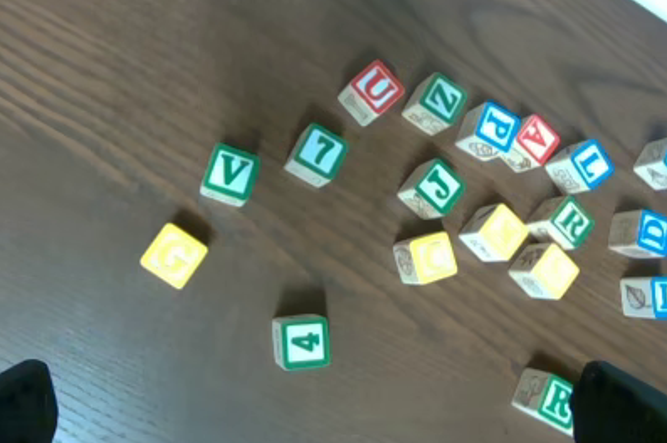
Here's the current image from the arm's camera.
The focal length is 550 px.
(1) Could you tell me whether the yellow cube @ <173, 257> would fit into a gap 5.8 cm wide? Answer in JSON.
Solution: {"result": true}
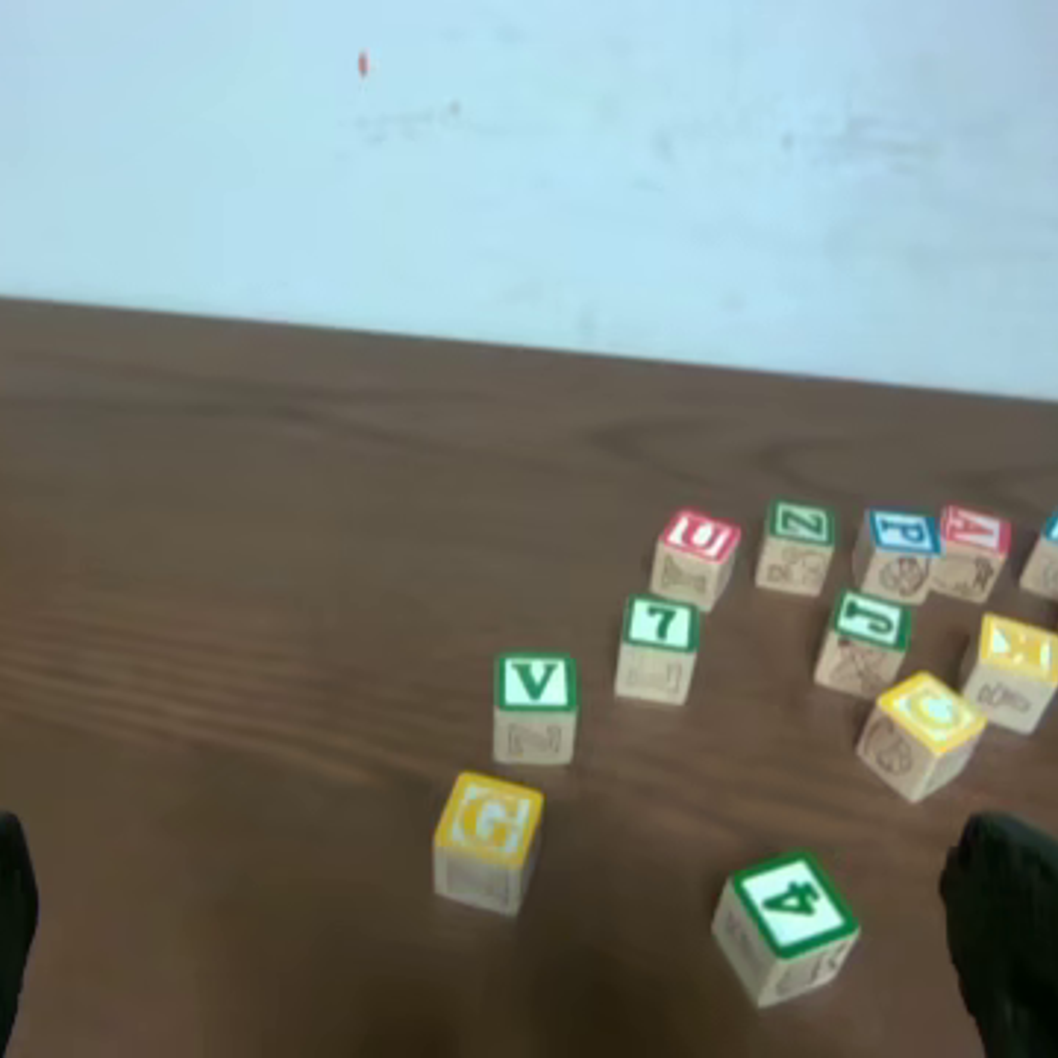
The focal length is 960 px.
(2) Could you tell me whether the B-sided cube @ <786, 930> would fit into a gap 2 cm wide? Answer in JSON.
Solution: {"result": false}
